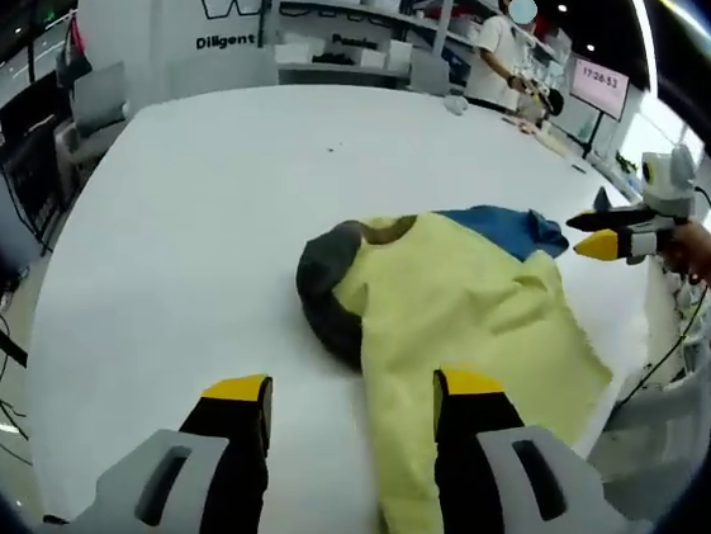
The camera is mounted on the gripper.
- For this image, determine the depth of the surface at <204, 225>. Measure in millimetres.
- 218 millimetres
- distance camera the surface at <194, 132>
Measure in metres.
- 0.303 metres
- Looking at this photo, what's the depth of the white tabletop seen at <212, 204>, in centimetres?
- 23.2 centimetres
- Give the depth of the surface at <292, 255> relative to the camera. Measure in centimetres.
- 21.6 centimetres
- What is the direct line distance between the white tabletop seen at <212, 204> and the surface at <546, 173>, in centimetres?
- 58.8 centimetres
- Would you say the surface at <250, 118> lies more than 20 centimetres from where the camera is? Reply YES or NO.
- YES
